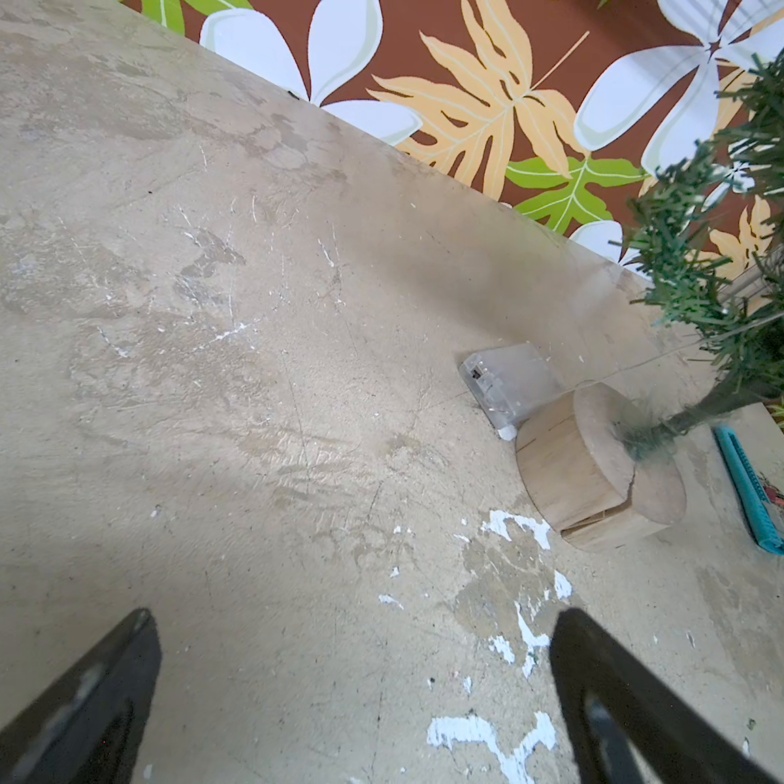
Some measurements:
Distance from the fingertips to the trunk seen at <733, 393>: 23.6 cm.
